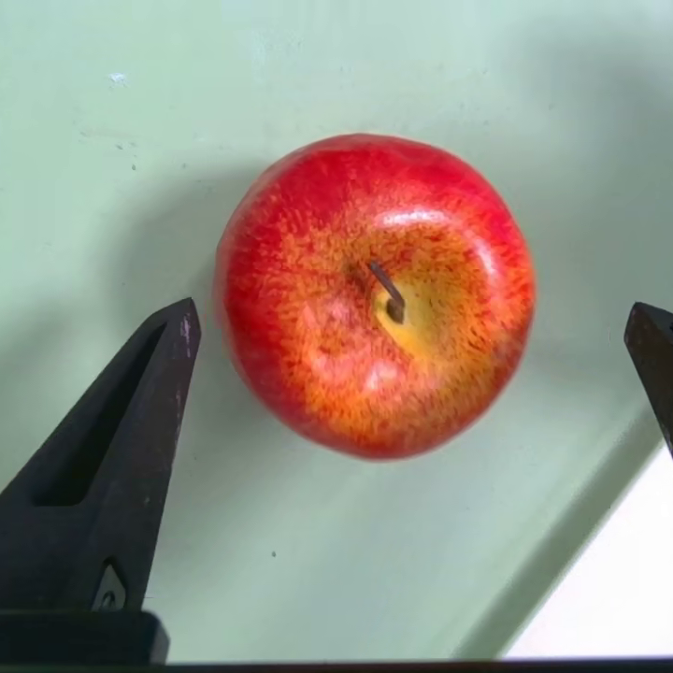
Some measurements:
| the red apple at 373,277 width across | 7.1 cm. |
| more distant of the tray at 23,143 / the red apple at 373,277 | The tray. |
